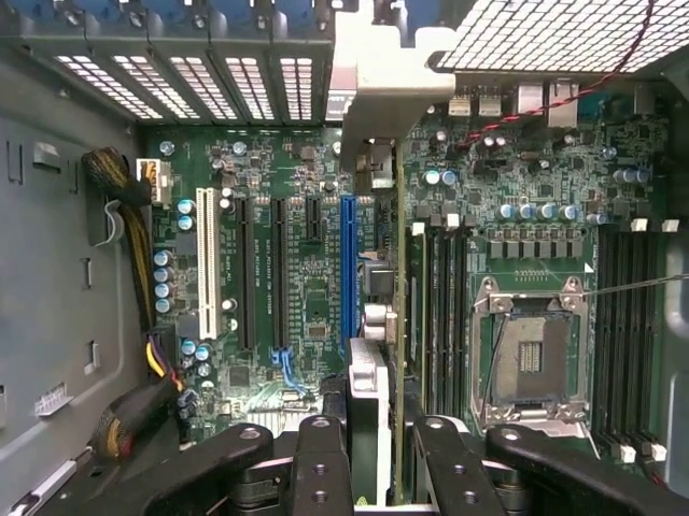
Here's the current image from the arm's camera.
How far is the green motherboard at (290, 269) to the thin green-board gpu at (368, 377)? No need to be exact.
14cm.

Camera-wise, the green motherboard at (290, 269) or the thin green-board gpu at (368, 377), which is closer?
The thin green-board gpu.

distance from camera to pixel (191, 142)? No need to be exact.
25cm.

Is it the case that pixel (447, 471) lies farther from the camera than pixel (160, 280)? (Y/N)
N.

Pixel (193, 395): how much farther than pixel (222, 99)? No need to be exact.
5cm.

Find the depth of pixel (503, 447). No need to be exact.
10cm.

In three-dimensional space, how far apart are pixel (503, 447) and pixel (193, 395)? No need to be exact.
21cm.

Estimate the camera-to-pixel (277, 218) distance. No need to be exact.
25cm.

